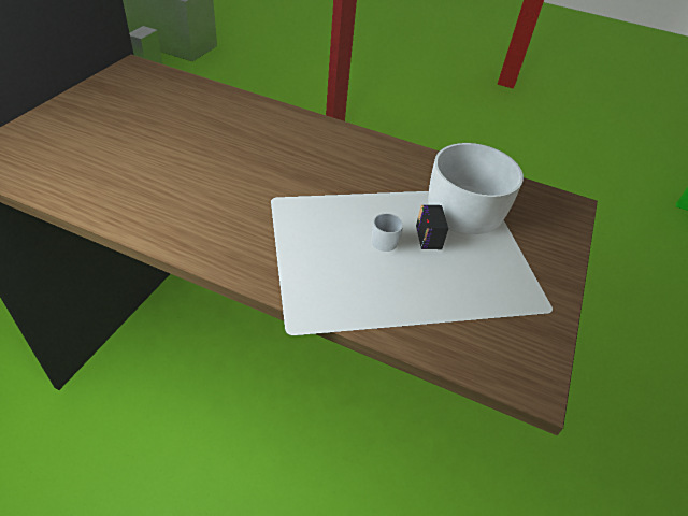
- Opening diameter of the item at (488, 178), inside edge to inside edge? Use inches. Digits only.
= 6.7
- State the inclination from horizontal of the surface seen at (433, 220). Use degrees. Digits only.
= 0
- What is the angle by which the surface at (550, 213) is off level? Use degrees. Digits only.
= 0
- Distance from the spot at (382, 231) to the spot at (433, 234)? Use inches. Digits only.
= 4.1
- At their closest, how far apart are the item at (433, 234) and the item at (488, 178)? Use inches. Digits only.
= 0.4
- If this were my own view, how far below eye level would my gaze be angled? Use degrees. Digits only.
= 46
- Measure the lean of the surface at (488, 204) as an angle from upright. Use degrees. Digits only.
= 1
